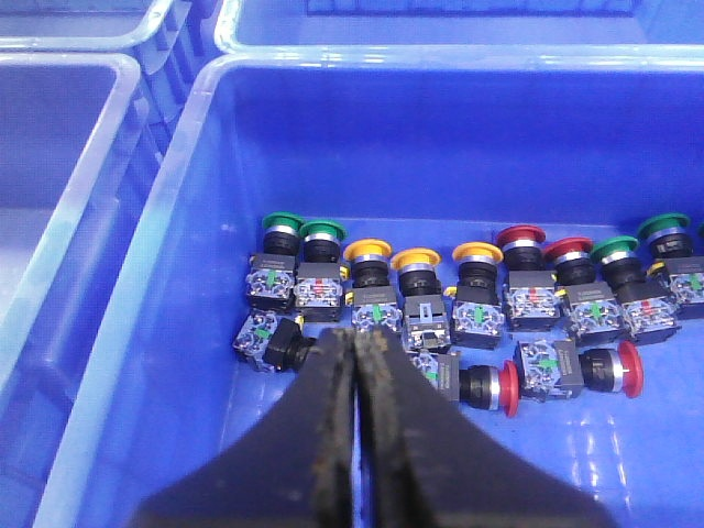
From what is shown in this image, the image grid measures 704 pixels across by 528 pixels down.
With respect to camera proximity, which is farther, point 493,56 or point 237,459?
point 493,56

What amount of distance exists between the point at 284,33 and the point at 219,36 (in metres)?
0.20

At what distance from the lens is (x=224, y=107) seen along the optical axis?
0.35 m

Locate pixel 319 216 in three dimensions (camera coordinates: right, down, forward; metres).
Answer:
(-0.029, -0.020, 0.464)

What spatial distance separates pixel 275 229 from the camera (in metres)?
0.43

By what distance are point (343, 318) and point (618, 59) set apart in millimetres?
254

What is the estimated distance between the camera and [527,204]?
1.438 ft

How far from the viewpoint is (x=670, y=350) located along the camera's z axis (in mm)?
393

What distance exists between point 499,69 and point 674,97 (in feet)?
0.39

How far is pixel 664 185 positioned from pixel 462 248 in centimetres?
16.0

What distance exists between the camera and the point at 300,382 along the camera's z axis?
0.09m

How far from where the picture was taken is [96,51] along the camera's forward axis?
36.1cm

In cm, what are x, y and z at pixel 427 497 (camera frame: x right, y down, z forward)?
(0.8, 2.7, 5.6)

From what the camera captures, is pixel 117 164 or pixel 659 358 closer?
pixel 117 164

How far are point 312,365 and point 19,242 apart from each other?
44.3cm

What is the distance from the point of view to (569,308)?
391mm

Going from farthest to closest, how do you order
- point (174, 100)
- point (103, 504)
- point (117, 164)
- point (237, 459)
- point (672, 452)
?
1. point (174, 100)
2. point (672, 452)
3. point (117, 164)
4. point (103, 504)
5. point (237, 459)

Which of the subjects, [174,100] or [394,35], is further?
[394,35]

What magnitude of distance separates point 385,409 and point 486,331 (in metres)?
0.32

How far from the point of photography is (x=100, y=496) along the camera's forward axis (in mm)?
217

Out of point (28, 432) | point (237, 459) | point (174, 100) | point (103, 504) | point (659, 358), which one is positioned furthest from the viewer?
point (174, 100)

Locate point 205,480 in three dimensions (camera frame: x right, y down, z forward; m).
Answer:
(-0.016, 0.027, 0.060)

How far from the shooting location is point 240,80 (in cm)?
35.5
